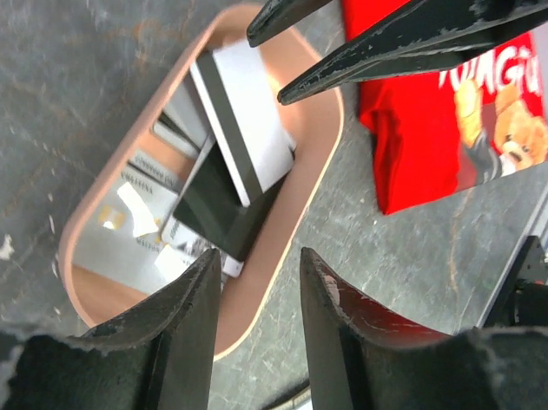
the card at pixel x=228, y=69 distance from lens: 206 millimetres.
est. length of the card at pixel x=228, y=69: 86 millimetres.
